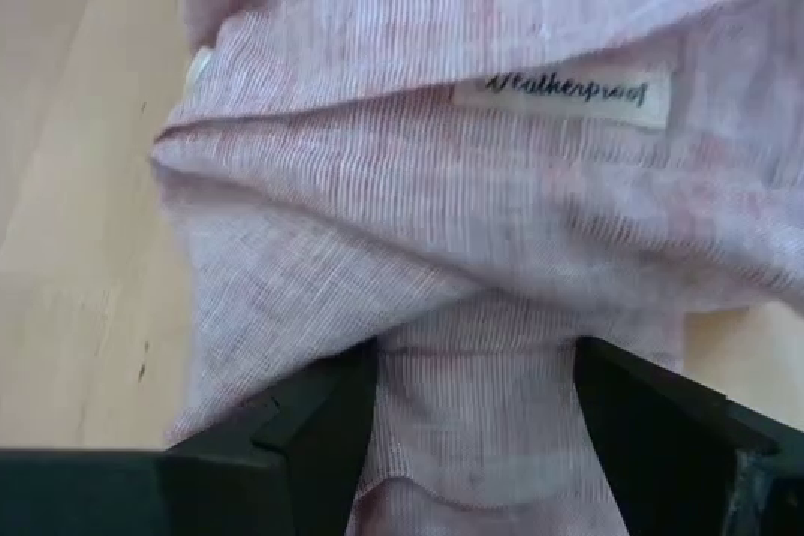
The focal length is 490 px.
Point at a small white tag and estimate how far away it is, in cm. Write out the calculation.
Location: (620, 95)
Edges: (459, 83), (670, 100)
Span in the image = √((670 - 459)² + (100 - 83)²) = 212 px
Physical span ≈ 4.2 cm
Distance from the camera = focal length · physical span / span in the image = 490 · 4.2 / 212 = 9.7 cm
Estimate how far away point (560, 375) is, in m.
0.11
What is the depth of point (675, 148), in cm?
9.7
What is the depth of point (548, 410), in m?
0.11
